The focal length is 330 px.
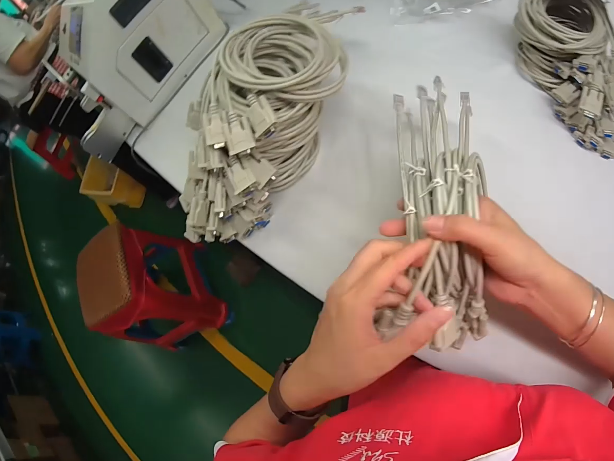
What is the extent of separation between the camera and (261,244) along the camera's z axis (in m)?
0.471

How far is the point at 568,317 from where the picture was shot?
0.677 feet

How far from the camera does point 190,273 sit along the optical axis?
1137 millimetres

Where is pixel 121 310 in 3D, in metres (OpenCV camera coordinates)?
(-0.589, 0.260, 0.880)

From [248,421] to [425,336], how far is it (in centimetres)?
21.3

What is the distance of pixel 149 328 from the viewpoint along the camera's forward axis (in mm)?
1171

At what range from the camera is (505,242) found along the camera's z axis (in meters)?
0.207

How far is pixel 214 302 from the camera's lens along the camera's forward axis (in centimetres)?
118.2

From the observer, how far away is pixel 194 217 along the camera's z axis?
17.47 inches

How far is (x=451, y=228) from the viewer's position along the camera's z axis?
0.219 meters

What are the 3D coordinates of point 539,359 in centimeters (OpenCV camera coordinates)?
(27.3, 17.1, 30.1)

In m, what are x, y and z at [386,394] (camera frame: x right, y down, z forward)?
(0.062, 0.143, 0.248)

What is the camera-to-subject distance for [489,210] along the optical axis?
0.766 ft
